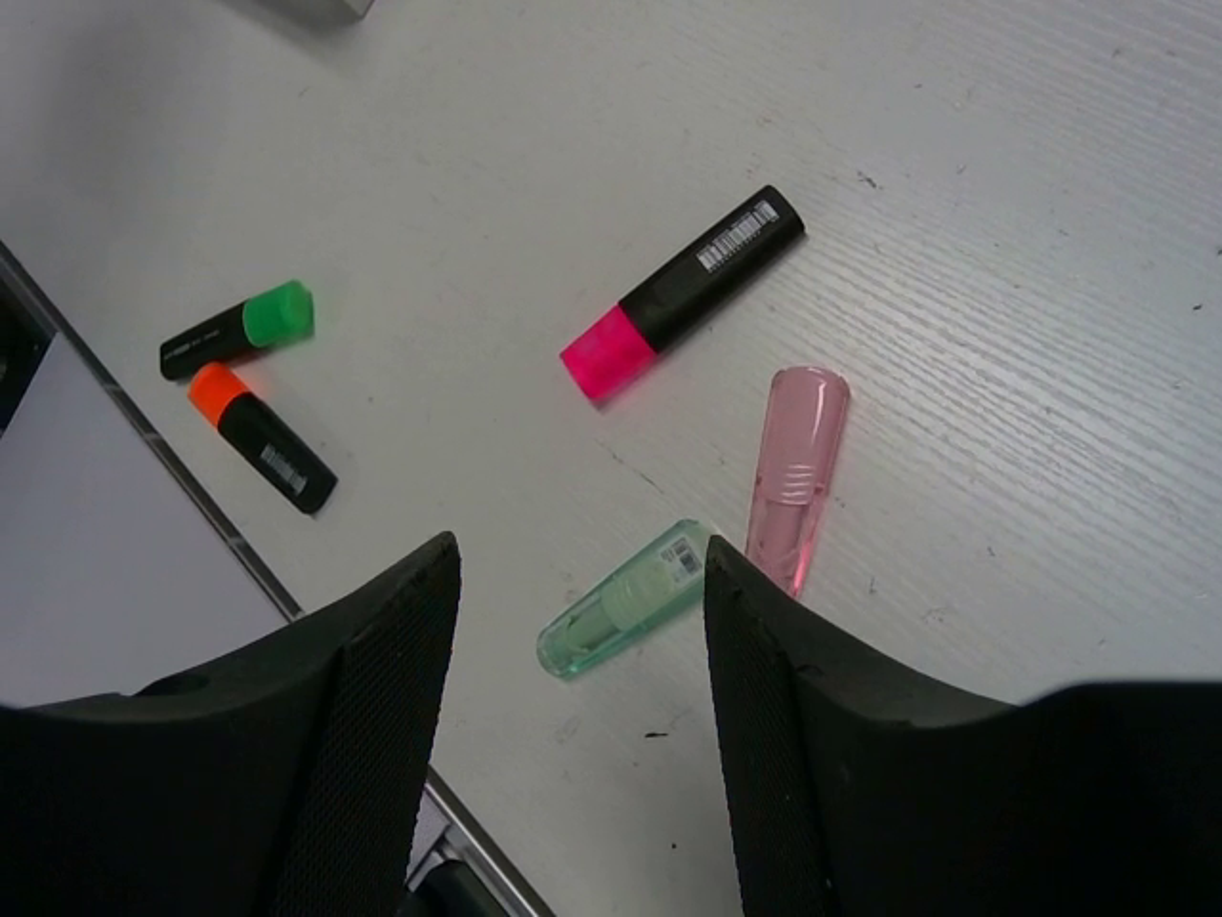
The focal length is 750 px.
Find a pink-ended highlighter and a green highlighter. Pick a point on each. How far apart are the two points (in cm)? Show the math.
Pink-ended highlighter: at (808, 402), depth ≈ 25.9 cm
Green highlighter: at (659, 583), depth ≈ 27.4 cm
Offset across the image ≈ 8.2 cm
Depth offset = 27.4 − 25.9 = 1.5 cm
Total distance = √(offset across the image² + depth offset²) = √(8.2² + 1.5²) = 8.3 cm
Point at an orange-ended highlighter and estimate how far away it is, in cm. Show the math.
Pixel: (252, 428)
Edges: (243, 455), (279, 419)
Span in pixels = √((279 − 243)² + (455 − 419)²) = 51 px
Actual span ≈ 2.6 cm
Distance = focal length × actual span / span in pixels = 750 × 2.6 / 51 = 38.2 cm
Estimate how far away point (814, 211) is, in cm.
28.1
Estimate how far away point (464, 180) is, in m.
0.353
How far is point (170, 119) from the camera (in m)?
0.455
